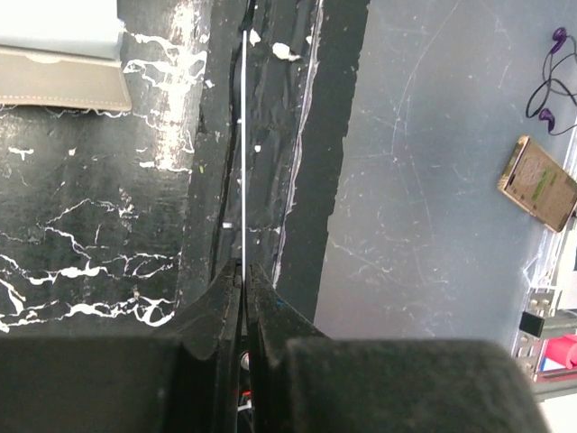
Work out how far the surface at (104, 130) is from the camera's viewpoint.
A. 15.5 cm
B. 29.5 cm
B
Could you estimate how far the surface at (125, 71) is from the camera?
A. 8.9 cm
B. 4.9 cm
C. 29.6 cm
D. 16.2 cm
C
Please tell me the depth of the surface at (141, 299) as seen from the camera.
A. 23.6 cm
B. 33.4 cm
B
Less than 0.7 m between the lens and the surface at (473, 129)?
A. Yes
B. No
A
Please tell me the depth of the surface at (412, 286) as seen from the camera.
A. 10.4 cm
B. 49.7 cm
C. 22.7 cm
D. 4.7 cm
B
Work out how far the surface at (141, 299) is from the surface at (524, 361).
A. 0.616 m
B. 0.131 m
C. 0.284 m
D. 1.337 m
A
